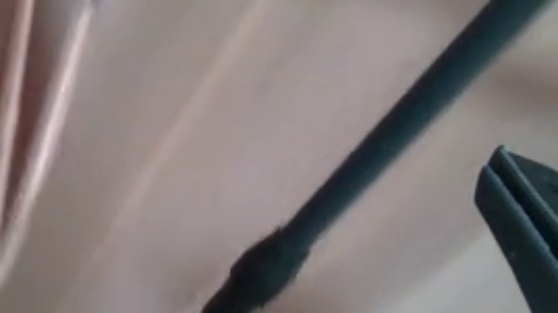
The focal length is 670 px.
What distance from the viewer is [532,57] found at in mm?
570

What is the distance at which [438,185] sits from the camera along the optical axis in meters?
0.62

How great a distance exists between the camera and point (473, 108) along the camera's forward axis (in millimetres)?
596

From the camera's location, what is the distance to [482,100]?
1.938ft

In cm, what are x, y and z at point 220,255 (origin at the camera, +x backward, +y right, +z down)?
(-75.1, -6.5, 11.2)

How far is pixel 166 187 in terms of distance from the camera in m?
0.69

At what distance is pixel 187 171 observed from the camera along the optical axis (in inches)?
26.47

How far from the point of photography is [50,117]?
636 millimetres

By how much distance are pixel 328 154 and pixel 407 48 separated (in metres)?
0.13

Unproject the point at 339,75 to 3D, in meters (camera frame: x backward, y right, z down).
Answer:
(-0.590, 0.050, -0.068)

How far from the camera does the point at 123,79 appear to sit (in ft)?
2.00

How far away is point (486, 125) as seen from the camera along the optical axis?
23.82 inches

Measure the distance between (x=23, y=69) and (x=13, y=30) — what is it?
1.62 inches

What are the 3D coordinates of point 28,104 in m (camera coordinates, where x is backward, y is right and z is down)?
(-0.629, -0.240, -0.050)
